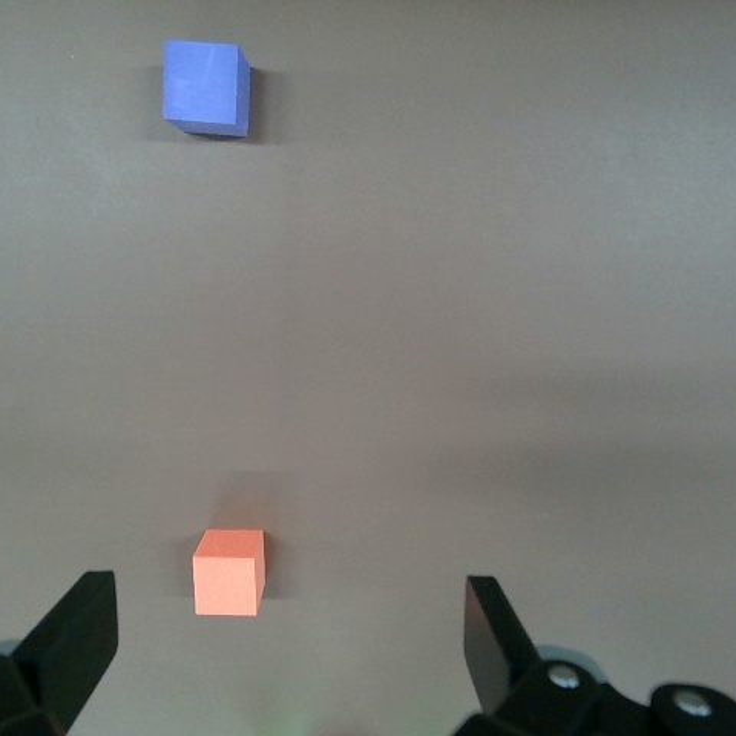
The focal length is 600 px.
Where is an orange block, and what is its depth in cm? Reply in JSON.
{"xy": [227, 560], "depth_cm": 57.3}
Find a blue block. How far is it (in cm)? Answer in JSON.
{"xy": [206, 75], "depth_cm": 47.4}
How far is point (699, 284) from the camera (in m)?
0.562
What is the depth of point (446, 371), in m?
0.584
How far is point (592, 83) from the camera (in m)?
0.525
